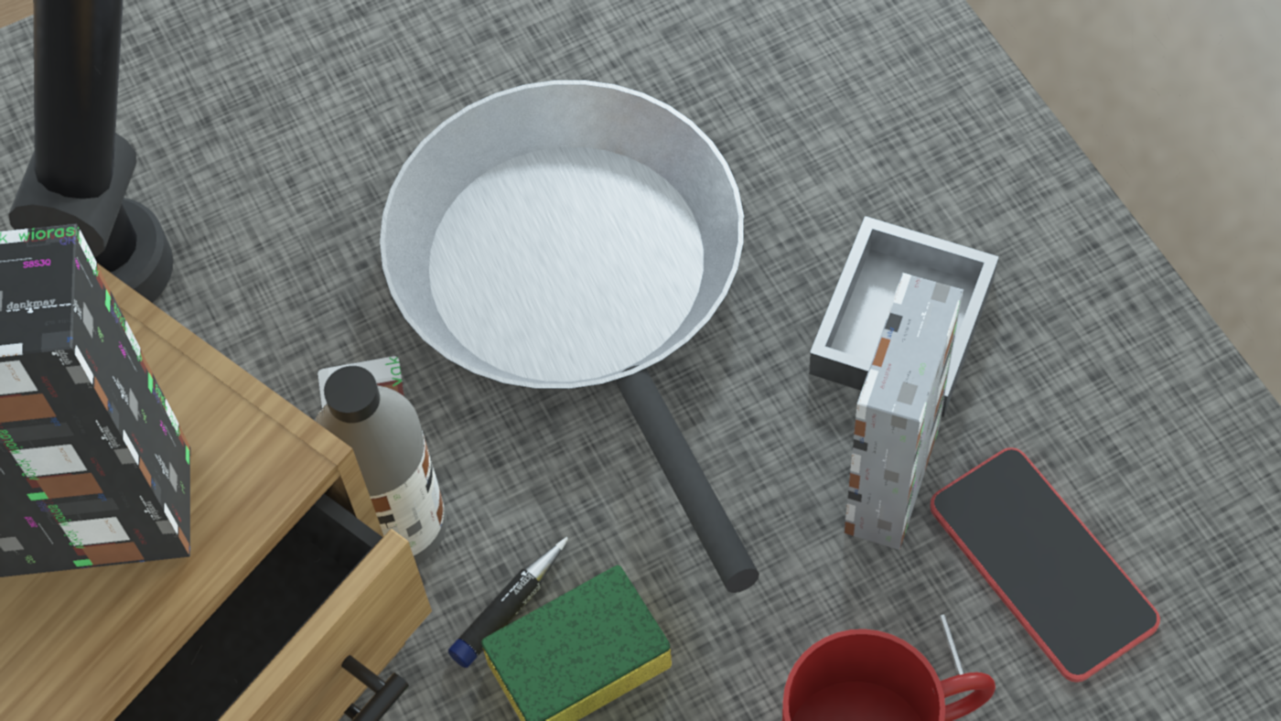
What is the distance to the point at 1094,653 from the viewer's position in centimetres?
128.3

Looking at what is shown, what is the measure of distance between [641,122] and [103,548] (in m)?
0.54

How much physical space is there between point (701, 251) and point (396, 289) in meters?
0.21

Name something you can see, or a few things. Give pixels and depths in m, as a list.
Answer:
- box (900, 409): 1.180 m
- bottle (387, 456): 1.221 m

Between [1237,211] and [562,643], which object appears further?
[1237,211]

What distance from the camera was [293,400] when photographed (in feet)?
4.59

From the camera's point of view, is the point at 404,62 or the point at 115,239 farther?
the point at 404,62

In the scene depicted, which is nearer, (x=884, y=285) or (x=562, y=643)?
(x=562, y=643)

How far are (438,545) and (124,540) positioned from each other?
0.31 meters

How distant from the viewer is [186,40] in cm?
154.7

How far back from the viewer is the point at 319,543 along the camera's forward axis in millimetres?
1196

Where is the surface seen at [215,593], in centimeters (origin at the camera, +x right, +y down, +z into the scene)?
(-21.5, 11.8, 107.6)

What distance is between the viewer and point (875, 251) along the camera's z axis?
1.43 meters

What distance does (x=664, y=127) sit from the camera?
1451 mm

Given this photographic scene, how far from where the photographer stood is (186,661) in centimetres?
117.7

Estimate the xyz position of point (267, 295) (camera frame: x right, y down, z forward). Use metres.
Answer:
(-0.252, -0.044, 1.439)

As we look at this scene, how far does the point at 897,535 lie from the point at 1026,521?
84mm

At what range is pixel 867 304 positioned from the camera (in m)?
1.41
